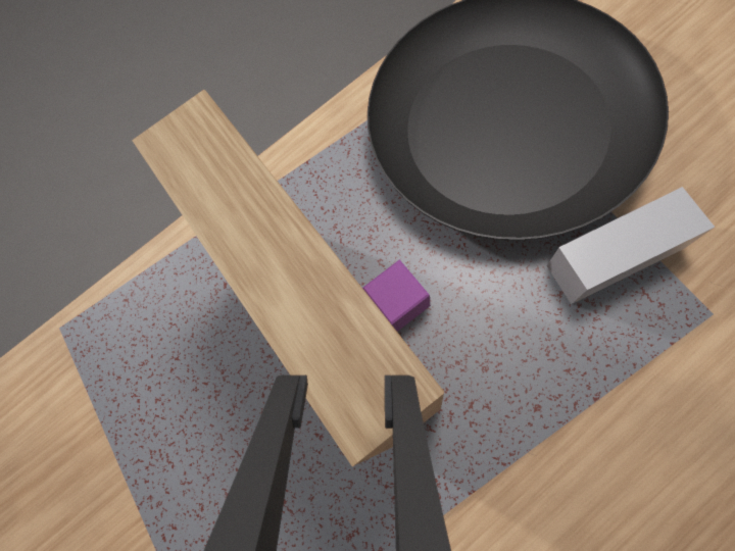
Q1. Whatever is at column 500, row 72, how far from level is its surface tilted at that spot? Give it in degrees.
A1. 0

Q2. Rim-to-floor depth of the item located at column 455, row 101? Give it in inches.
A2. 1.0

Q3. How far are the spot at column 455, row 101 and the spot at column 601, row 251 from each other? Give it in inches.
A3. 7.1

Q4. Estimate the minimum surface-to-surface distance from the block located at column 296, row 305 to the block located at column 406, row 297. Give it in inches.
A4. 0.3

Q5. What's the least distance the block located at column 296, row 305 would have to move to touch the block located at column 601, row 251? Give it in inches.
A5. 4.8

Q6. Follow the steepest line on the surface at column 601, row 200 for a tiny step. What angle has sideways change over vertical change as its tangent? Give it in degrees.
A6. 53

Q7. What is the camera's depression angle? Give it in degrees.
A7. 71

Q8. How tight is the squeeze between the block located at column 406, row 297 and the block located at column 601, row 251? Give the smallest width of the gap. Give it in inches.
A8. 3.6

